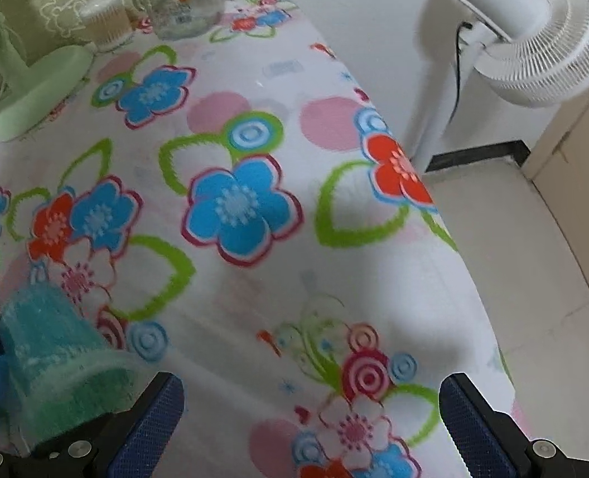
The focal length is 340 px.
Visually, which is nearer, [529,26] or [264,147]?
[264,147]

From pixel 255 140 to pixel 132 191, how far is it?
10.3cm

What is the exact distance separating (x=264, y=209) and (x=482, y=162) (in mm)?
1185

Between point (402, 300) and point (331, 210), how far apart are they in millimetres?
74

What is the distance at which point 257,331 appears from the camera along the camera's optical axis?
0.191 metres

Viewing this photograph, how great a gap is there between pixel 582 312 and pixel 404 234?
1.149 meters

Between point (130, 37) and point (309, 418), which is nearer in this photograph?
point (309, 418)

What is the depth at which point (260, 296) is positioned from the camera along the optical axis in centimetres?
20.1

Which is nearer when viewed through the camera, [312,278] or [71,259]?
[312,278]

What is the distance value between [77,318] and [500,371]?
0.791 feet

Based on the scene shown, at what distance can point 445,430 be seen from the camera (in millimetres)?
157

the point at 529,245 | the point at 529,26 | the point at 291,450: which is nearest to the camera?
the point at 291,450

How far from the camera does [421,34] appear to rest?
58.4 cm

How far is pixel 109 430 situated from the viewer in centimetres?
7.2

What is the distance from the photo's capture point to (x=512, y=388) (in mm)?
163

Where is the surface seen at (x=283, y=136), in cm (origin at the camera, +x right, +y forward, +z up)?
(-0.9, 25.6, 7.9)

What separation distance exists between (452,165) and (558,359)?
762 millimetres

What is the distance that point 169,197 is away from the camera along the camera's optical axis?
0.239 metres

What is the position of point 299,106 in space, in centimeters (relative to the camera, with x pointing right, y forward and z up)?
(0.3, 27.1, 11.1)

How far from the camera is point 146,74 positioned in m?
0.320

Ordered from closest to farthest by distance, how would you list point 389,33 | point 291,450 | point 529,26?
point 291,450 → point 529,26 → point 389,33

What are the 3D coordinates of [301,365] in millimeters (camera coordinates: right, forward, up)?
(4, 181, -70)

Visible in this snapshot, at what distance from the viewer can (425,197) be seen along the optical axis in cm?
22.6
